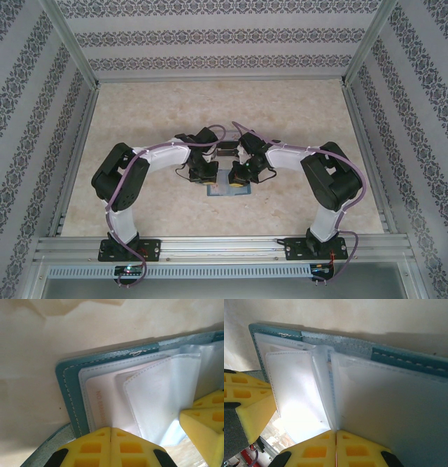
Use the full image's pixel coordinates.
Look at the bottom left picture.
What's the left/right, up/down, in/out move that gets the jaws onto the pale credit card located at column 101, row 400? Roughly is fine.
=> left 1cm; up 3cm; back 0cm
